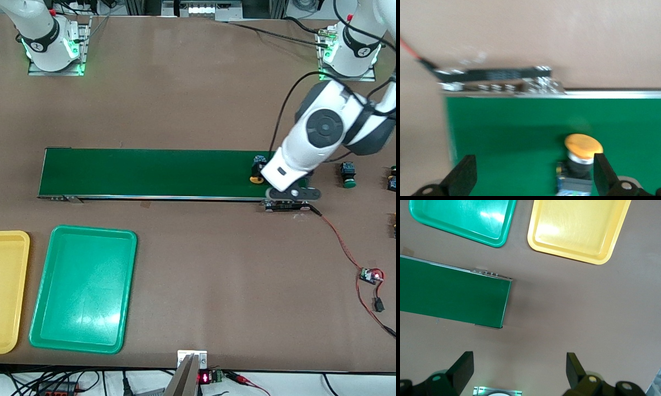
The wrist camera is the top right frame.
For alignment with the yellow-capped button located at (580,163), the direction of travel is right.
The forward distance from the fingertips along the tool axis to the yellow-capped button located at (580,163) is 0.054 meters.
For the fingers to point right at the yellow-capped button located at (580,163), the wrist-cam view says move down.
